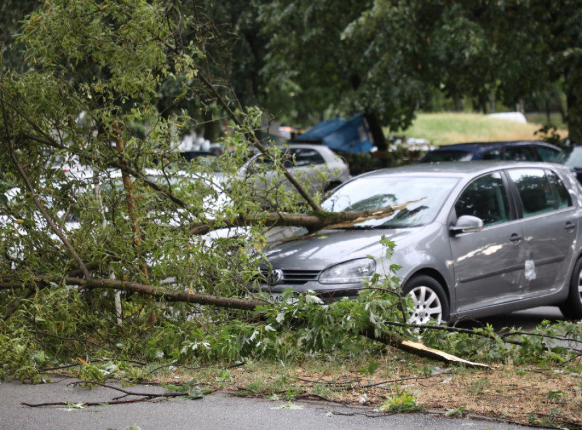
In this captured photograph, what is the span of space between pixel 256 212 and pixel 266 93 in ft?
148

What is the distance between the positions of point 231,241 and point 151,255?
0.70 meters

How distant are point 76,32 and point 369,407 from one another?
5237mm

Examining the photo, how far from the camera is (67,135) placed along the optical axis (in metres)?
12.5

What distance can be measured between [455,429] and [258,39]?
40689 millimetres

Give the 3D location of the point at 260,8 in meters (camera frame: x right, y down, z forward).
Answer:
(-0.93, -6.20, 42.87)

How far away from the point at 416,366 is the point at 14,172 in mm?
4199

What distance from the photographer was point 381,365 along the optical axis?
10.6 meters

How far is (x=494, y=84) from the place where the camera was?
45.6m

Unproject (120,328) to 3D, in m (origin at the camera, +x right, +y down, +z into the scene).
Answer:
(-1.43, 0.95, 12.02)

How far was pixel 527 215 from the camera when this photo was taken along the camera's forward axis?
48.9 ft

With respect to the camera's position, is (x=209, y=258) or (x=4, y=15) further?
(x=4, y=15)

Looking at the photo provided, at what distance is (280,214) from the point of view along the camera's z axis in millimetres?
13469

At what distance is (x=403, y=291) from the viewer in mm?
12125

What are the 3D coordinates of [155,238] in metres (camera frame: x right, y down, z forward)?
(-1.13, 0.20, 11.93)

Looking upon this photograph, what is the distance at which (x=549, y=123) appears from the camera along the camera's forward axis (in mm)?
44969

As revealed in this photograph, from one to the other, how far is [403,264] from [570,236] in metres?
3.71

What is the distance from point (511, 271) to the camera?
14.1m

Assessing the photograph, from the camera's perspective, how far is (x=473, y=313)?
13.4 m

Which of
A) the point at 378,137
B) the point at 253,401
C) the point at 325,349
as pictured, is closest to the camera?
the point at 253,401

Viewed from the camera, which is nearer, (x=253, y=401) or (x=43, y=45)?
(x=253, y=401)

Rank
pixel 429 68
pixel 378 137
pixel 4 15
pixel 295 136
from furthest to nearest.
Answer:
pixel 295 136, pixel 378 137, pixel 429 68, pixel 4 15

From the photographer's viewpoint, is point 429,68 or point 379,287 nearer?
point 379,287
